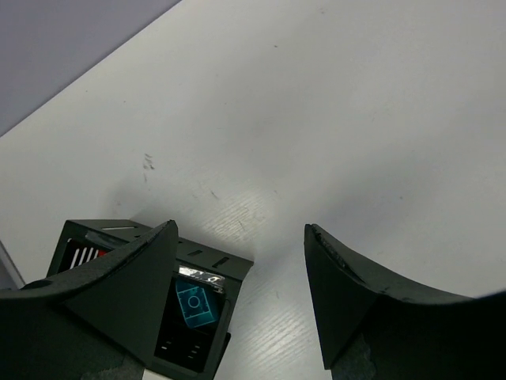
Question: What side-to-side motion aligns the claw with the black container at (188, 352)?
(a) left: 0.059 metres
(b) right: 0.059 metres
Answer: a

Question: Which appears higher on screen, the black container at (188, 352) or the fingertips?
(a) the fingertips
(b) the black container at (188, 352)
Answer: a

